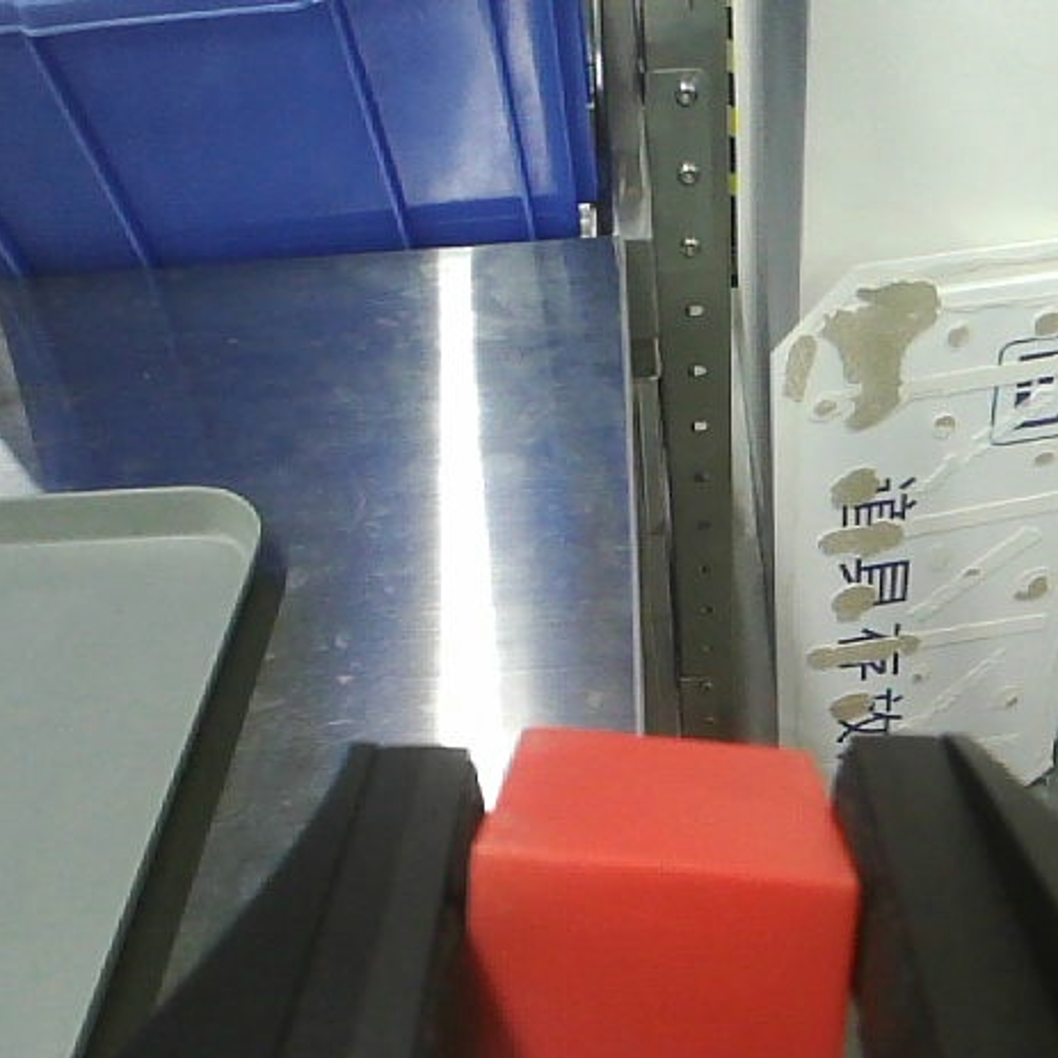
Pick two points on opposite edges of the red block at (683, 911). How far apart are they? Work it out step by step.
Actual span: about 3.3 cm
Edge pixels: (469, 911), (860, 911)
Apparent span = 860 - 469 = 391 px
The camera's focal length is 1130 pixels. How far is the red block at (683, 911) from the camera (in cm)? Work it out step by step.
Distance = focal length * actual span / apparent span = 1130 * 3.3 / 391 = 9.5 cm
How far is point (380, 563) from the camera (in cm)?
40.1
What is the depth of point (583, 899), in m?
0.096
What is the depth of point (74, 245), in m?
0.580
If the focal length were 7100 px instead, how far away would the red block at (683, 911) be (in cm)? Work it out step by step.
Distance = focal length * actual span / apparent span = 7100 * 3.3 / 391 = 59.9 cm
